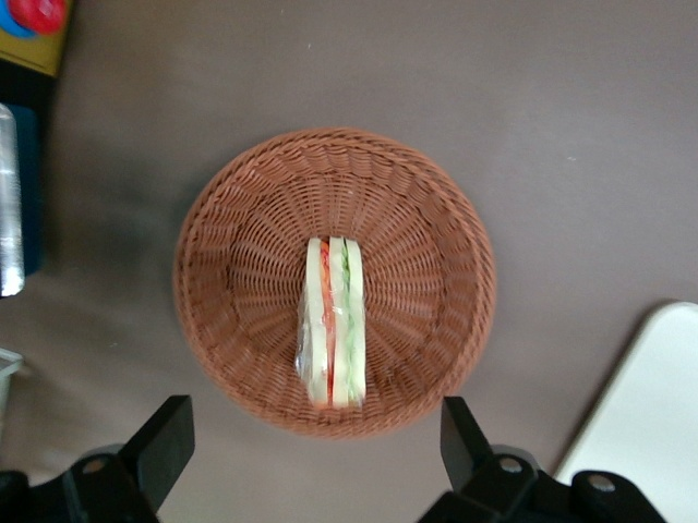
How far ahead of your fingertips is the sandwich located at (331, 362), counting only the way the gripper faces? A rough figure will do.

approximately 17 cm

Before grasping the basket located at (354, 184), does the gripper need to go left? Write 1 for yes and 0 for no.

0

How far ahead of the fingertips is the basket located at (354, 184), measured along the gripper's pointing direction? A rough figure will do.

approximately 26 cm

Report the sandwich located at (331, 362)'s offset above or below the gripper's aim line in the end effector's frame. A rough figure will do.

down 5 cm

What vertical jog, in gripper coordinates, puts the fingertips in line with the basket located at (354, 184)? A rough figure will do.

up 9 cm

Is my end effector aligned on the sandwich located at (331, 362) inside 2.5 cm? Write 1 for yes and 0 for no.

0

